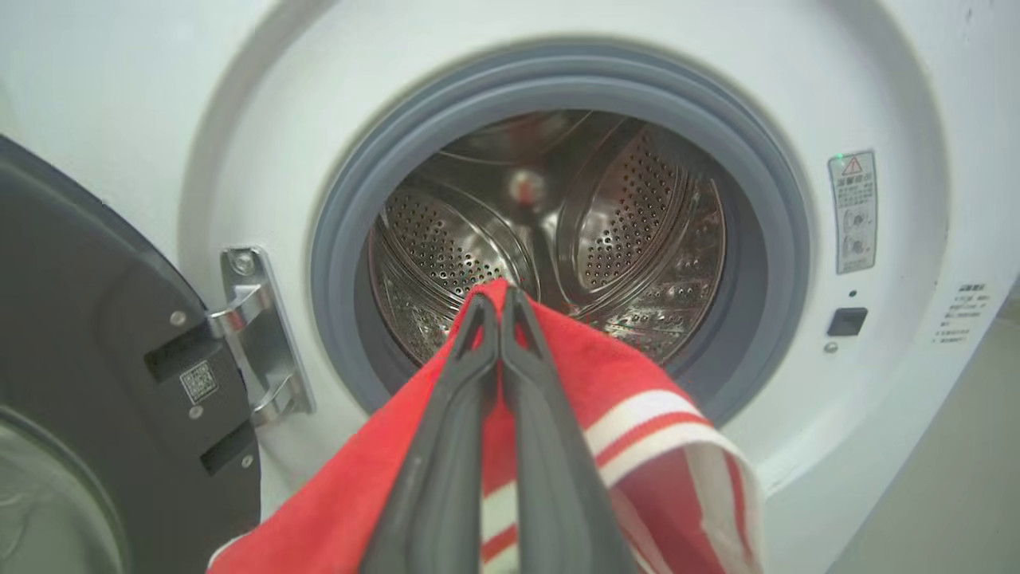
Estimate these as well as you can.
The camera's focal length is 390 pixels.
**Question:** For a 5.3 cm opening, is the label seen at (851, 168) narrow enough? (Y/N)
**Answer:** Y

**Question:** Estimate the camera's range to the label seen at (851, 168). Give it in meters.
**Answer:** Looks like 0.223 m.

